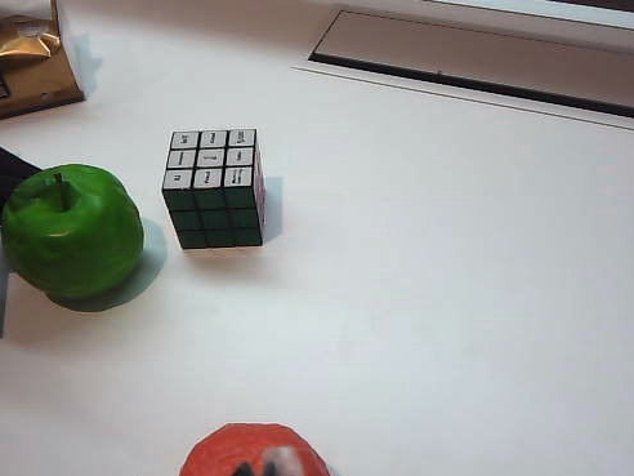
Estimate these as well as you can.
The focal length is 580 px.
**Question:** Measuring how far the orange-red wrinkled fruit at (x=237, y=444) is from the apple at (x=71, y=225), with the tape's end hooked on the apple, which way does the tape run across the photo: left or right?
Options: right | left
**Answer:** right

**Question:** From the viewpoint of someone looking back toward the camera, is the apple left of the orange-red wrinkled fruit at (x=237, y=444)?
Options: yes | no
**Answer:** no

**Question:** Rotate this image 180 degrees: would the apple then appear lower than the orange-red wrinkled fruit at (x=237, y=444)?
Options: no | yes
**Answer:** yes

